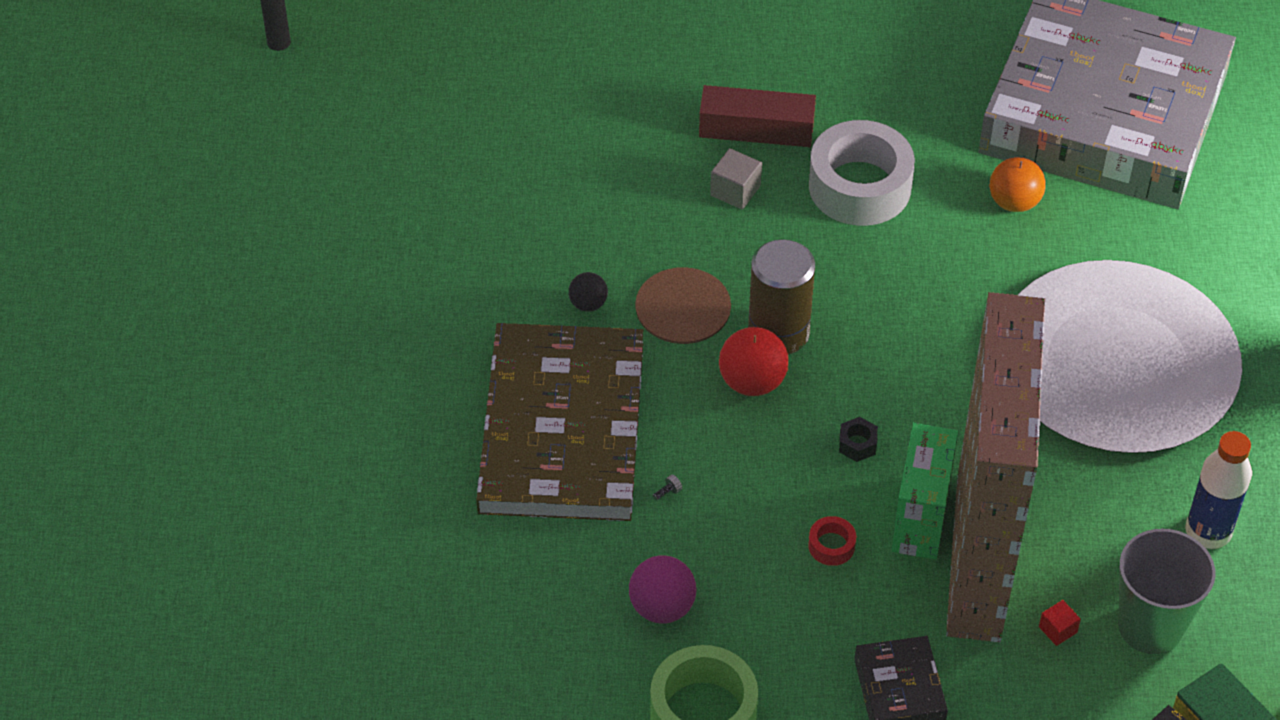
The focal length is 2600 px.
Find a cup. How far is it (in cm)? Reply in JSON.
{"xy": [1161, 588], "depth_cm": 257.6}
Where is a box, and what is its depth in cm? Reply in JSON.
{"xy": [996, 466], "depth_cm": 233.5}
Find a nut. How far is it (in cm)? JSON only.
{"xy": [858, 430], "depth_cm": 271.2}
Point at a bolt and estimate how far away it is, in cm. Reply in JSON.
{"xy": [669, 487], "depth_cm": 266.3}
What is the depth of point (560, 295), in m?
2.834
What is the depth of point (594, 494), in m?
2.642
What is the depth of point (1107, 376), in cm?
276.1
